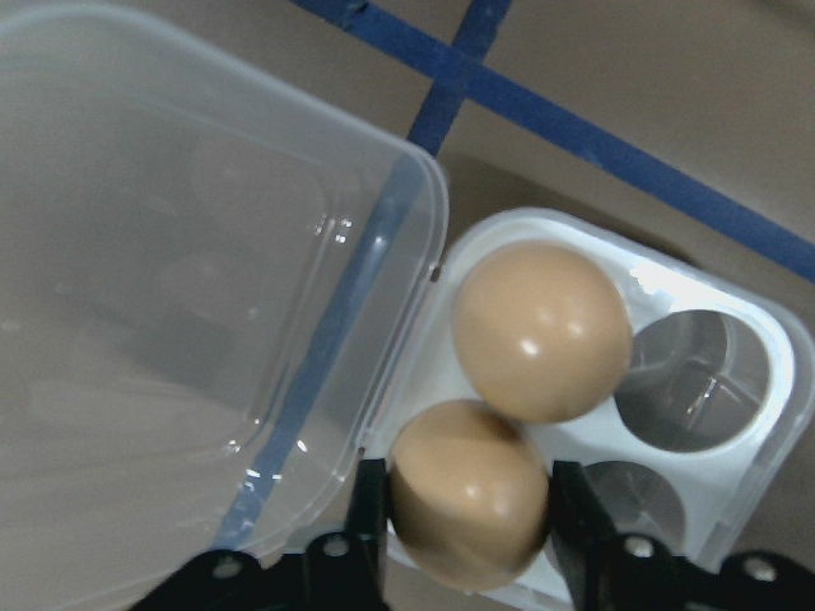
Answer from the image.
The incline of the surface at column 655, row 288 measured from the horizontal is 1 degree.
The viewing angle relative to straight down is 12 degrees.
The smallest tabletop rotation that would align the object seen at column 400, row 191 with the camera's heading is 22 degrees.
